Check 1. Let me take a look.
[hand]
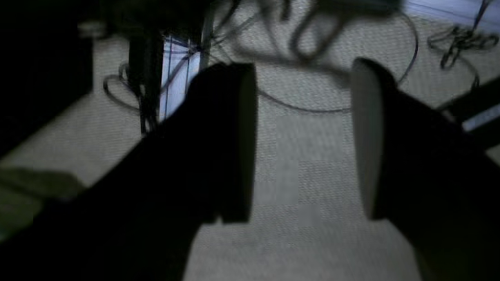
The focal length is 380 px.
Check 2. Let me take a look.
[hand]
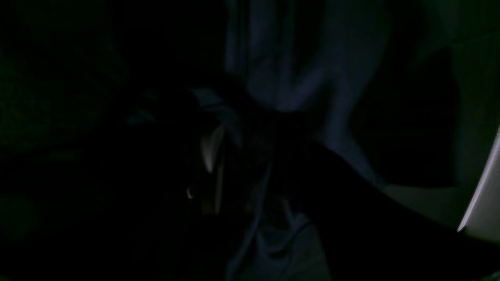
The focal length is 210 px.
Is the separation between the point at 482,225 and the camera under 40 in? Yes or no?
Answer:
Yes.
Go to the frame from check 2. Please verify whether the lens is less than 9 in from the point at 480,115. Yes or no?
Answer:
No.
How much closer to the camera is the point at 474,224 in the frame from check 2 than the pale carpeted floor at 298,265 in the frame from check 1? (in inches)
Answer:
21.6 in.
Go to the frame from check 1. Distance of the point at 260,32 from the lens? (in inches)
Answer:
29.9 in.
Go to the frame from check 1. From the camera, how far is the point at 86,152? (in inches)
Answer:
41.5 in.
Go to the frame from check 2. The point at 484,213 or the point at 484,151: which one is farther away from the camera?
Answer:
The point at 484,213.
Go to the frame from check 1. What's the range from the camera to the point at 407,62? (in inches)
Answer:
28.8 in.
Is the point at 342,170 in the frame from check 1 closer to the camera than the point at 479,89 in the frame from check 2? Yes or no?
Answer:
No.
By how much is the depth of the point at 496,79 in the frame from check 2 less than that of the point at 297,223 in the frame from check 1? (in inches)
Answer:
28.8 in.
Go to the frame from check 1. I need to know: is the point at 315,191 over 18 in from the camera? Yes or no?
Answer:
Yes.
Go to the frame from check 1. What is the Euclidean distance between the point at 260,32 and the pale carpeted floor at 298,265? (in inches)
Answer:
27.1 in.
